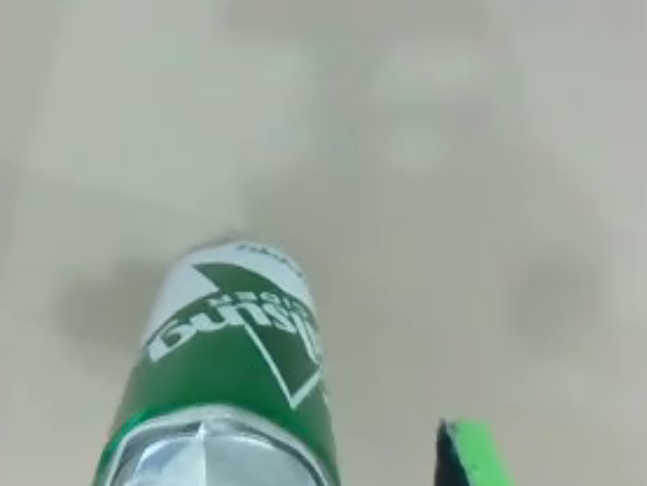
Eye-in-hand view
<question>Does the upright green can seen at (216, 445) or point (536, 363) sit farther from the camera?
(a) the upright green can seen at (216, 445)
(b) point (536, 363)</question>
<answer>b</answer>
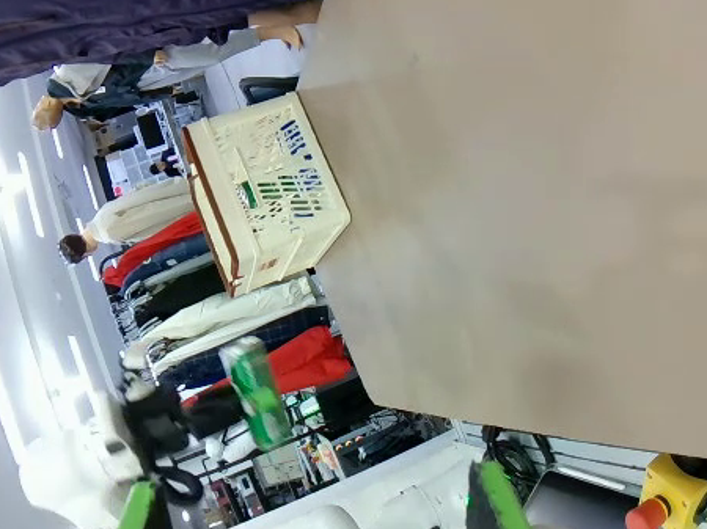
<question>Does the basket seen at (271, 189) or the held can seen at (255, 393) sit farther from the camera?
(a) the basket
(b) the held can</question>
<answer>a</answer>
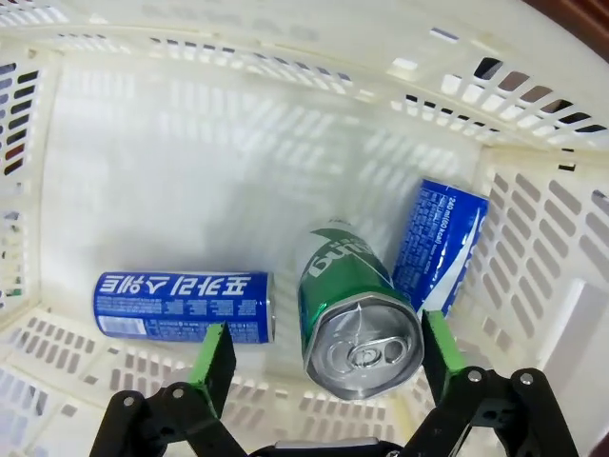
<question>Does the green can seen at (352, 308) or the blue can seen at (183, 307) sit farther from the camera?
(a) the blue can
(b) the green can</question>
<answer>a</answer>
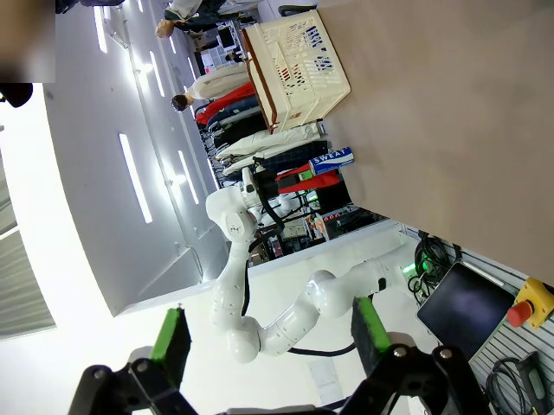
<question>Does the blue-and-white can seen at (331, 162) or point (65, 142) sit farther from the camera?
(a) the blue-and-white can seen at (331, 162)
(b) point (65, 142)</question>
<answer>b</answer>
